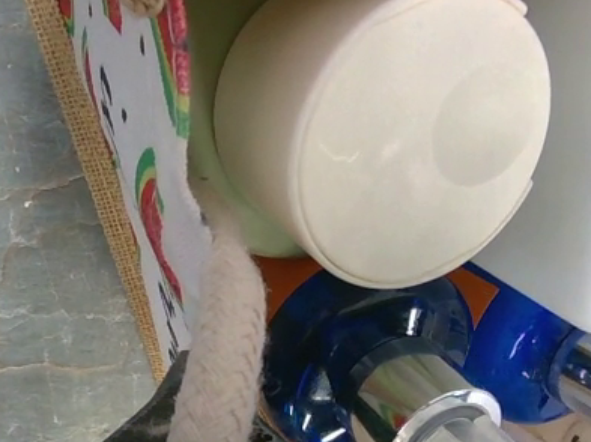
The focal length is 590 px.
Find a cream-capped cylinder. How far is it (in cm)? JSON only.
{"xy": [382, 107], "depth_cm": 8.1}
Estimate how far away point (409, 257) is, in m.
0.095
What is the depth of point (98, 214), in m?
0.241
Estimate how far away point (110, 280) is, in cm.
25.8
